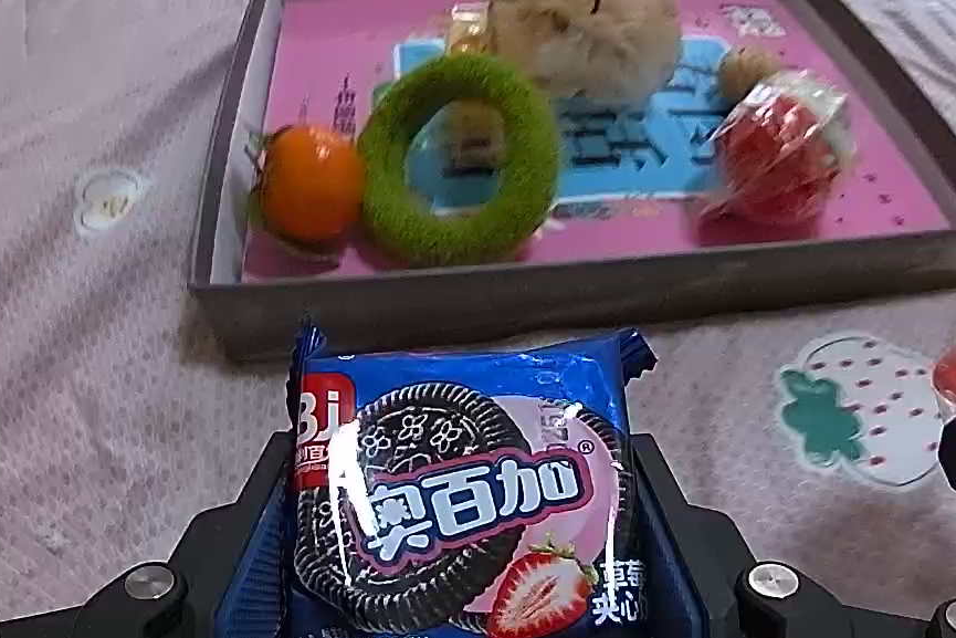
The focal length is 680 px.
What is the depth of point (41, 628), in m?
0.07
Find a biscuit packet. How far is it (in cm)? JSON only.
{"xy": [459, 510], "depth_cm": 9.6}
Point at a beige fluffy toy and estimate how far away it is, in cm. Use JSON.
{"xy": [586, 23], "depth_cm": 23.3}
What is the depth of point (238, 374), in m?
0.20
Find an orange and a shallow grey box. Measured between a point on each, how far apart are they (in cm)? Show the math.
Orange: pixel (312, 184), depth ≈ 20.9 cm
Shallow grey box: pixel (591, 289), depth ≈ 19.8 cm
Offset across the image ≈ 9.1 cm
Depth offset = 20.9 - 19.8 = 1.1 cm
Total distance = sqrt(offset across the image^2 + depth offset^2) = sqrt(9.1^2 + 1.1^2) = 9.2 cm
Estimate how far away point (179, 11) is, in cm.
32.7
